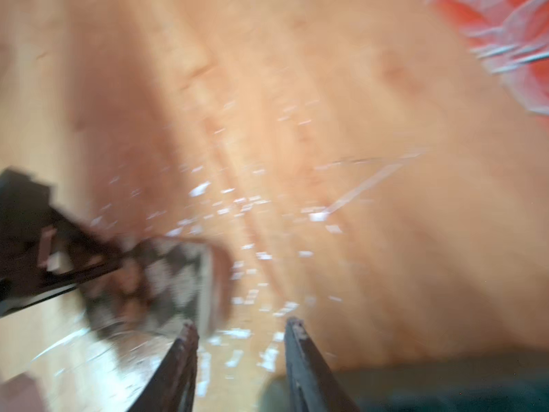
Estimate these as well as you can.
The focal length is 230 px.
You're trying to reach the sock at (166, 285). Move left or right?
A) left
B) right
A
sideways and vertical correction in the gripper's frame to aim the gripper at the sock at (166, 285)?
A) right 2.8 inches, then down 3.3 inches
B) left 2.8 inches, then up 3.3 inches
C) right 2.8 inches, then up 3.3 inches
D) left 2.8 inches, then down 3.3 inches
D
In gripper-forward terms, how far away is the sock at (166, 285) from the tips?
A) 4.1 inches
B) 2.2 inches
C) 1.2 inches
A
